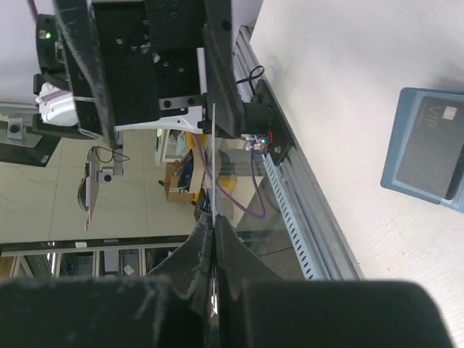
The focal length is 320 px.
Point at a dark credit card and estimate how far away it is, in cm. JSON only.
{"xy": [451, 120], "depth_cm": 28.2}
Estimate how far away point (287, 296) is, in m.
0.032
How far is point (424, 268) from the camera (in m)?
0.321
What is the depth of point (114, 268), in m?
2.859
